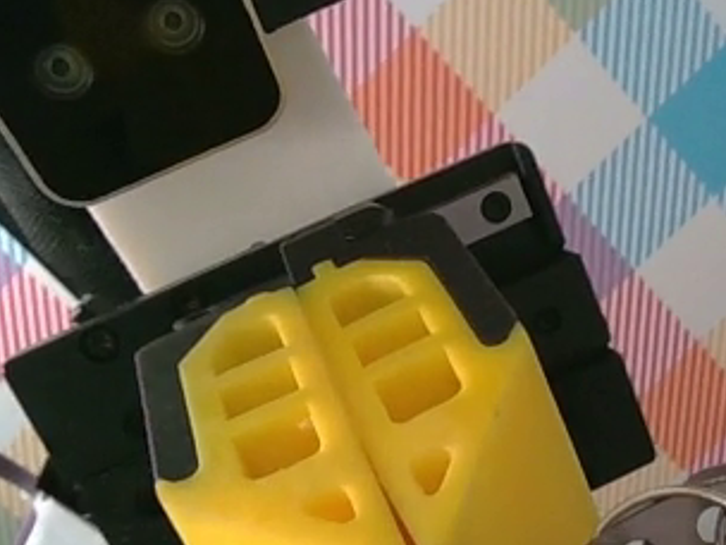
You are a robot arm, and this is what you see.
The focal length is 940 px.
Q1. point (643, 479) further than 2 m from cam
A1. no

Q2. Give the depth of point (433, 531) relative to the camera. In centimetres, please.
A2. 9.6 cm

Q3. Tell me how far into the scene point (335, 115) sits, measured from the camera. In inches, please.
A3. 6.7 in

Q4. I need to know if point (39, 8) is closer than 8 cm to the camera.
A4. no

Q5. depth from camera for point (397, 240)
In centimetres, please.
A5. 14.5 cm

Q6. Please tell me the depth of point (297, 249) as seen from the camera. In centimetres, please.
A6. 15.4 cm

